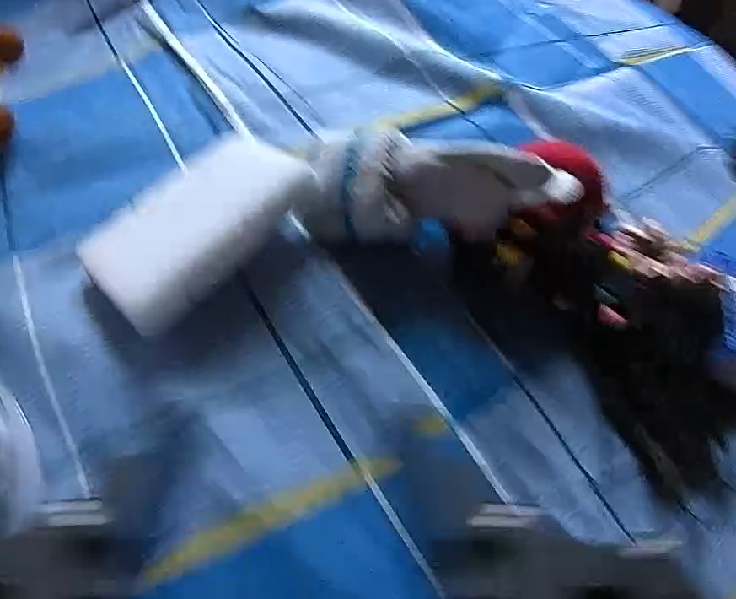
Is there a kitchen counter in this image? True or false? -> False
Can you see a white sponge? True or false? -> True
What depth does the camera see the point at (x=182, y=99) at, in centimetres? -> 27.9 centimeters
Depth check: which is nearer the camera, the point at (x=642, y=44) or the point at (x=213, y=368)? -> The point at (x=213, y=368)
